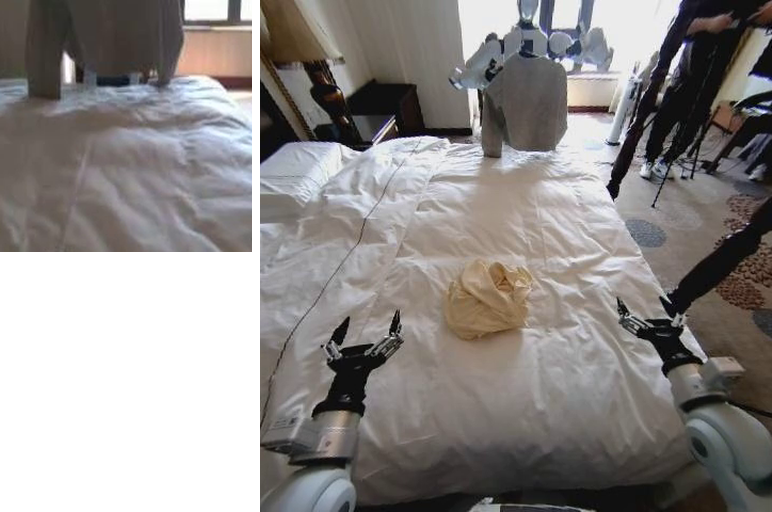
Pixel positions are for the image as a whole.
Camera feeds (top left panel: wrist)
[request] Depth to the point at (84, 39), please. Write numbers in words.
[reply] five feet
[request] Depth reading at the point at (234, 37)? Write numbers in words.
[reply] fourteen feet
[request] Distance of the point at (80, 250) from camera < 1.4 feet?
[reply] nope
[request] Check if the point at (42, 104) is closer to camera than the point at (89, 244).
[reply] nope
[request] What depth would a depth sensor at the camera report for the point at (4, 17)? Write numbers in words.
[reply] eleven feet
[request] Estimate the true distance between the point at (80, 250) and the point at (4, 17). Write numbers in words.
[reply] ten feet
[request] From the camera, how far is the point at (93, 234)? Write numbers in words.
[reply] two feet
